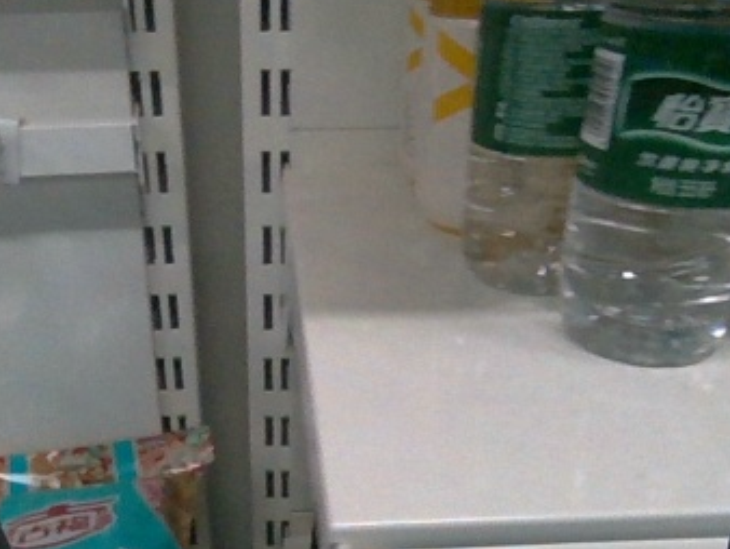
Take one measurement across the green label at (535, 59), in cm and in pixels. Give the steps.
True span ≈ 5.4 cm
Opposite edges: (527, 153), (541, 7)
Apparent span = √((541 - 527)² + (153 - 7)²) = 147 px
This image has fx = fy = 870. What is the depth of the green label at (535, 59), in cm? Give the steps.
Distance from the camera = focal length · true span / apparent span = 870 · 5.4 / 147 = 32.0 cm
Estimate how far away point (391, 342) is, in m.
0.339
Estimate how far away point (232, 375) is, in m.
0.646
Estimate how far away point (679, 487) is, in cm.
25.7
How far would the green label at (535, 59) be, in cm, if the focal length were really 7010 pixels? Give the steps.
Distance from the camera = focal length · true span / apparent span = 7010 · 5.4 / 147 = 257.5 cm
